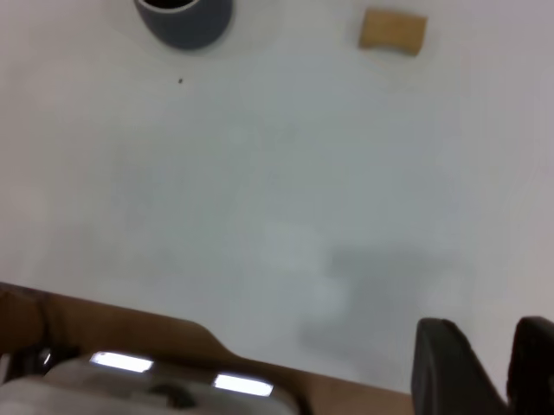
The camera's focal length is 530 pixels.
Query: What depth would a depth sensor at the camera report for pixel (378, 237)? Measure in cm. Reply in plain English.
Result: From the viewpoint of this photo, pixel (378, 237) is 54 centimetres away.
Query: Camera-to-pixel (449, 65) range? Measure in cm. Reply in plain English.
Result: The estimated depth of pixel (449, 65) from the camera is 54 centimetres.
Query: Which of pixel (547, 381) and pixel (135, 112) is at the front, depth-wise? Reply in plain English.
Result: When pixel (547, 381) and pixel (135, 112) are compared by distance to the camera, the closer is pixel (547, 381).
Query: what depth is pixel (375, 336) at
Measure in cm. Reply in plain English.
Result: Pixel (375, 336) appears at a camera distance of 53 centimetres.
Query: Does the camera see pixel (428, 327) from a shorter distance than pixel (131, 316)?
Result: Yes
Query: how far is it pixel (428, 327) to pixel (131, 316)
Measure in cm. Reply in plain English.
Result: Pixel (428, 327) and pixel (131, 316) are 48 centimetres apart.
